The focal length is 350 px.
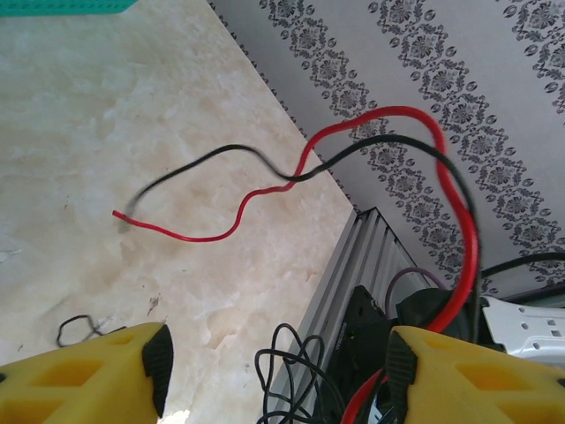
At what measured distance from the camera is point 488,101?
1.668ft

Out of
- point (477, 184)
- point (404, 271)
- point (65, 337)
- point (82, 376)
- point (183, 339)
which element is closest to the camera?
point (82, 376)

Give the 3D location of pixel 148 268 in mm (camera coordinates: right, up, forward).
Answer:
(-100, -42, 271)

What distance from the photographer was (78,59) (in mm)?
305

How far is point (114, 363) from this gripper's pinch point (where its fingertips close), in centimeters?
4.2

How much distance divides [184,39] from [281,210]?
0.249 metres

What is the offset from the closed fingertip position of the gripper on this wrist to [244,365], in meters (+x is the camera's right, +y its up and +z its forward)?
(-0.028, -0.095, 0.205)

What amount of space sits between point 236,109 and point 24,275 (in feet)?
1.046

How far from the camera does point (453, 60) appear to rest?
0.502 meters

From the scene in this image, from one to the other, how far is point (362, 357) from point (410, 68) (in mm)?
423

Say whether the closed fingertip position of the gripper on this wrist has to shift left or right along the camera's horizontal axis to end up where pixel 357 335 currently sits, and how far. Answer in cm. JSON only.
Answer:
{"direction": "right", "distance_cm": 9.3}

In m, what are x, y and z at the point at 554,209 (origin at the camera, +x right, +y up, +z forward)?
(0.439, 0.008, 0.541)

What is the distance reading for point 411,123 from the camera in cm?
56.4

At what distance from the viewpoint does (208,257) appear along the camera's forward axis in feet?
1.047

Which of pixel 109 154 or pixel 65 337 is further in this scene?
pixel 109 154

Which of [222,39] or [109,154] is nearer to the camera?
[109,154]

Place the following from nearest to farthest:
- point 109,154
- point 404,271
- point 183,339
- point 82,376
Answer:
point 82,376, point 183,339, point 109,154, point 404,271

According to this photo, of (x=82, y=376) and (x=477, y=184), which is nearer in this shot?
(x=82, y=376)

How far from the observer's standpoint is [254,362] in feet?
1.005

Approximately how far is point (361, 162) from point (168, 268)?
1.448 ft

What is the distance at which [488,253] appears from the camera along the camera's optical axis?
24.15 inches

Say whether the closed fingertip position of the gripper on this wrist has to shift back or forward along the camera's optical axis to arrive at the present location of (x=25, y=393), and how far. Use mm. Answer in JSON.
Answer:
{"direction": "back", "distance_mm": 34}

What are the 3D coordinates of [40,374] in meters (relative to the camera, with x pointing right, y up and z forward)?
(-0.045, -0.031, 0.066)

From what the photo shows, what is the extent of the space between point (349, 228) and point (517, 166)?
10.87 inches

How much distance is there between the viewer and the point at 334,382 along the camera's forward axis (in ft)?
1.184

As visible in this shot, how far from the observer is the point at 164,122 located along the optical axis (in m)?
0.351

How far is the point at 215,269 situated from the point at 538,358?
30.2 cm
